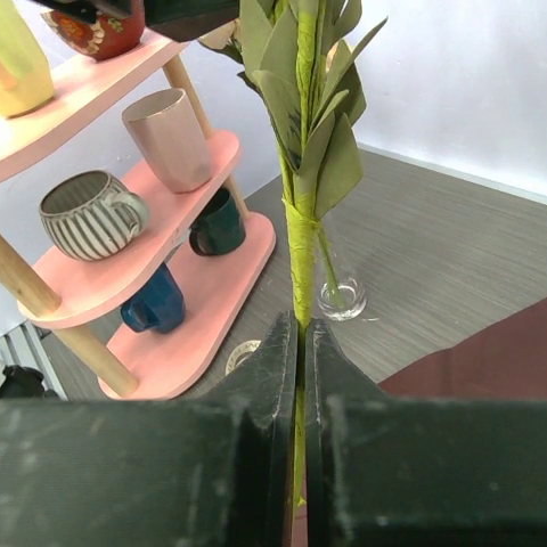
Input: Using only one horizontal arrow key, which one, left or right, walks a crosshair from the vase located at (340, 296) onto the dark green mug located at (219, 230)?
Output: left
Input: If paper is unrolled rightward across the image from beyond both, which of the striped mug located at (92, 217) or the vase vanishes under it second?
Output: the vase
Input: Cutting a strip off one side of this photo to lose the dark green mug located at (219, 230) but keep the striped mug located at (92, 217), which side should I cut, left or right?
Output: right
